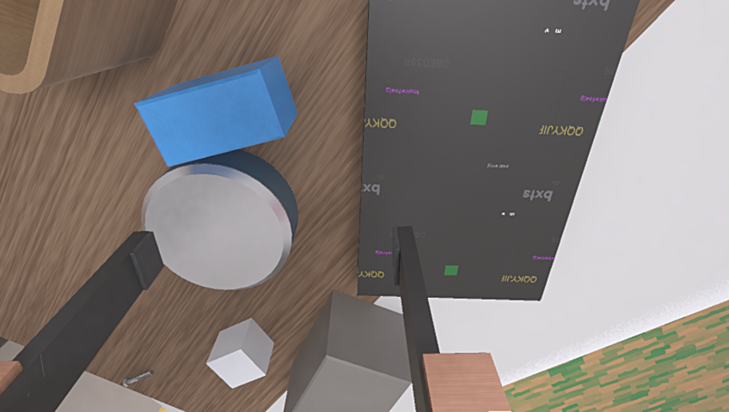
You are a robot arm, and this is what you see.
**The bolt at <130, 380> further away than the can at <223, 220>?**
yes

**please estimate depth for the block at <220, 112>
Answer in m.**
roughly 0.179 m

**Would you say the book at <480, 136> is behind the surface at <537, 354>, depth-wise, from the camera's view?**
no

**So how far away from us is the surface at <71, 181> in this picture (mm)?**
roughly 245 mm

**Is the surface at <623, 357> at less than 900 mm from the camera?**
no

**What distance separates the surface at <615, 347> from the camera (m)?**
roughly 1.307 m

